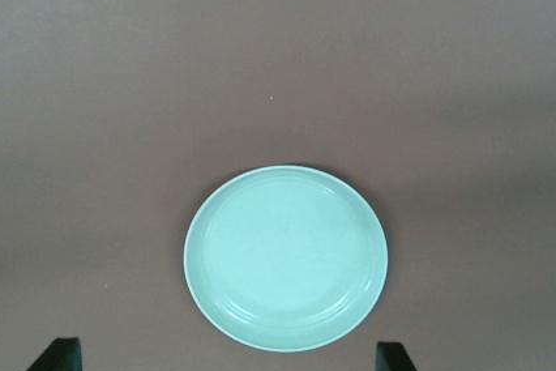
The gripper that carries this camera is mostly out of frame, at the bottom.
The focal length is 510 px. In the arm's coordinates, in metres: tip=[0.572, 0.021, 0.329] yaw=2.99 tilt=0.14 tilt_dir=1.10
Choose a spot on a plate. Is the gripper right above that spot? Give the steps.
Plate: pixel (285, 255)
Spot straight below the gripper: (266, 148)
Gap right in the image: about 0.018 m
Gap up in the image: about -0.110 m
Image right, in the arm's axes = (cos(yaw), sin(yaw)) = (cos(2.99), sin(2.99)) = (-0.989, 0.151)
Image up, in the arm's axes = (-sin(yaw), cos(yaw)) = (-0.151, -0.989)
Move = gap right * image right + gap up * image up = 0.018 * (-0.989, 0.151) + (-0.110) * (-0.151, -0.989) = (-0.001, 0.112) m
Goal = tip + move = (0.572, 0.021) + (-0.001, 0.112) = (0.571, 0.133) m
Length of the move = sqrt((-0.001)^2 + 0.112^2) = 0.112 m
Lined up (within 0.02 m)? 0.112 >= 0.02, so no
